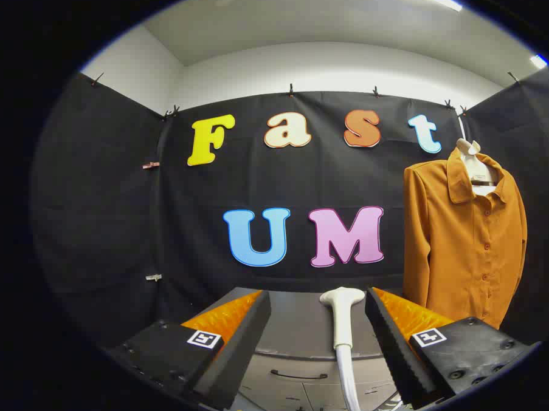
Question: What's the range from the camera to the spot at pixel x=193, y=303? [millimeters] Answer in JSON.
Answer: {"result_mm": 1033}

Question: dist the spot at pixel x=193, y=303 to the spot at pixel x=390, y=200? [millimeters] Answer in JSON.
Answer: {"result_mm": 1329}

Question: What distance is the spot at pixel x=287, y=249 from the camera at? [millimeters] Answer in JSON.
Answer: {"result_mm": 927}

Question: How far off is the spot at pixel x=464, y=201 from whoever took this picture? [millimeters] Answer in JSON.
Answer: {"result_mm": 298}

